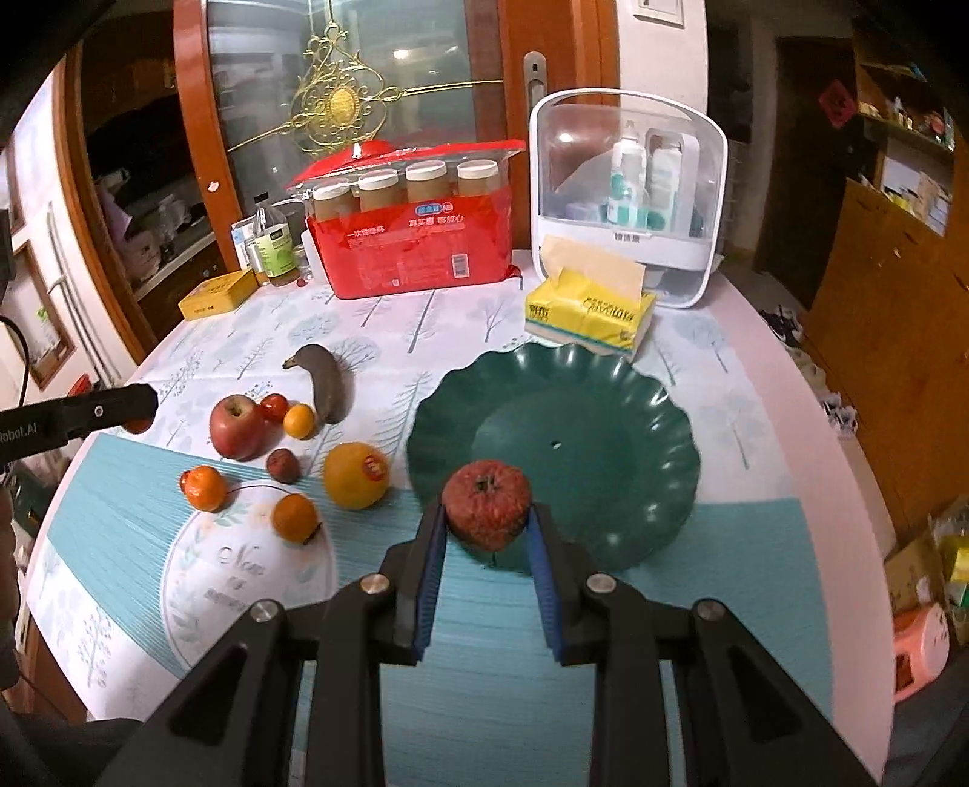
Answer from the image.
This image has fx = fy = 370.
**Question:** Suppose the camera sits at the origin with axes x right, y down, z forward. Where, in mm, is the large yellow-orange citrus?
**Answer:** (-95, 43, 256)

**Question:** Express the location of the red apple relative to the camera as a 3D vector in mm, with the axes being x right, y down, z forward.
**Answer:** (-237, 10, 295)

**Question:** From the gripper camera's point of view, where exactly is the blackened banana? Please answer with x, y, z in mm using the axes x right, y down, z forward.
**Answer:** (-168, -37, 357)

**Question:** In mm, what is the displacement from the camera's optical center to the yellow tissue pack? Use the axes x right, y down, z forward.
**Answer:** (110, -110, 368)

